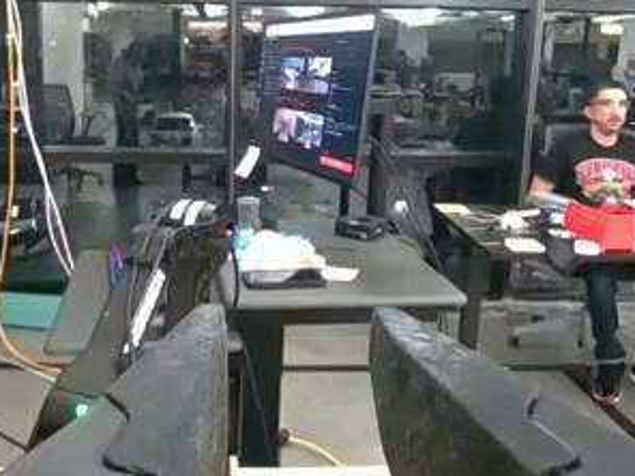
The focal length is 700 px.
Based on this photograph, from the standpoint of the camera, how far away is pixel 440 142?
387.9cm

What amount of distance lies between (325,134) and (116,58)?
8.201ft

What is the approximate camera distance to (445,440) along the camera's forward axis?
78 mm

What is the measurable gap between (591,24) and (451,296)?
119.81 inches

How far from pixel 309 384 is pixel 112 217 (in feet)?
4.36

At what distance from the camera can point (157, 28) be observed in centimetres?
353.7

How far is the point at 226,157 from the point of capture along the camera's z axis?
355.5 cm

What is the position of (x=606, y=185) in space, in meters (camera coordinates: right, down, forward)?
(1.089, -0.204, 2.772)

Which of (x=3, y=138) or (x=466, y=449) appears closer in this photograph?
(x=466, y=449)

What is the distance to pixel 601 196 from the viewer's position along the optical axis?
2758 mm

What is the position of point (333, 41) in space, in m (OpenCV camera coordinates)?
(0.028, -0.389, 1.373)

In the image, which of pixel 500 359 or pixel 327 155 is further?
pixel 500 359

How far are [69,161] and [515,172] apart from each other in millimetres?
2387

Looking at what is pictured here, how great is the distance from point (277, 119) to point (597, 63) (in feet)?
9.51

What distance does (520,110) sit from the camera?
12.592 feet

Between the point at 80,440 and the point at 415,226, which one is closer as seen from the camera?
the point at 80,440

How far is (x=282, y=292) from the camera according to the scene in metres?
1.33

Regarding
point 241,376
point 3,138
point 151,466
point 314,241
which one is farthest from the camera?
point 3,138

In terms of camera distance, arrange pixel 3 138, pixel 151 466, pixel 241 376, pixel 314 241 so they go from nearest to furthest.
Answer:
pixel 151 466 < pixel 241 376 < pixel 314 241 < pixel 3 138

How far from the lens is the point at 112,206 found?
3537 millimetres

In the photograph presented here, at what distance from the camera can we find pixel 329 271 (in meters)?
1.47

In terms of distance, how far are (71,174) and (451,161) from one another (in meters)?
2.02

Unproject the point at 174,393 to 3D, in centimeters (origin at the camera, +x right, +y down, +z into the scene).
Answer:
(-1.6, 1.7, 7.4)
